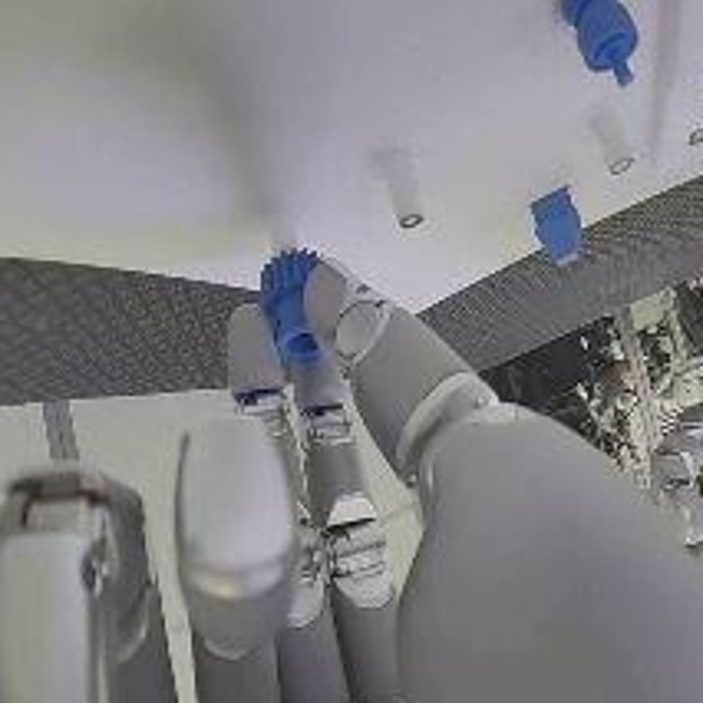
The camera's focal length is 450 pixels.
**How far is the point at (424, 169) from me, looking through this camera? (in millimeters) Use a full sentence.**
The distance from the camera to the point at (424, 169) is 145 mm.

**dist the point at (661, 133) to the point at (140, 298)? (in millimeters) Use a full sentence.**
Measured point to point, the point at (661, 133) and the point at (140, 298) are 206 mm apart.

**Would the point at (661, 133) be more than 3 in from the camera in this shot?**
yes

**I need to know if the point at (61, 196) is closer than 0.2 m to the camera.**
yes

